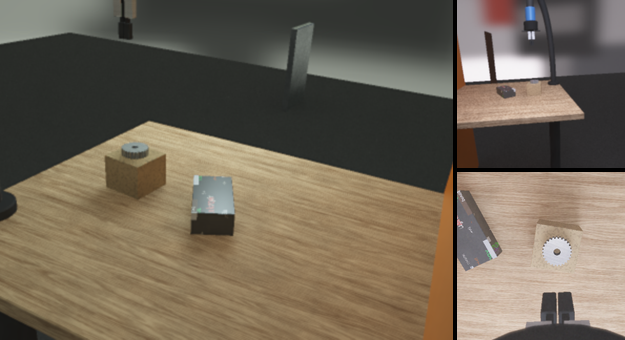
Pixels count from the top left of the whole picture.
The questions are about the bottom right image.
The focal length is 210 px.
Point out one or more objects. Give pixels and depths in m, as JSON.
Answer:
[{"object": "gear", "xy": [557, 256], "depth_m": 0.367}, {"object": "box", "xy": [554, 231], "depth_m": 0.369}]

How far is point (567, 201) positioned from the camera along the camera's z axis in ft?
1.379

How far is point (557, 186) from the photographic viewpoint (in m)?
0.413

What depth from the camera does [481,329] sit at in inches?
20.66

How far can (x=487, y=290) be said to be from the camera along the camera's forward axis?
0.492 meters
